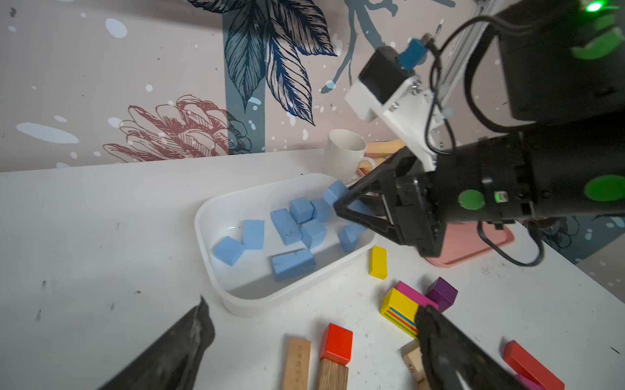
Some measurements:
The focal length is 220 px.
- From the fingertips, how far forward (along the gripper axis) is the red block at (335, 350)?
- around 7.7 centimeters
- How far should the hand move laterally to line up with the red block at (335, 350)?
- 2.7 centimeters right
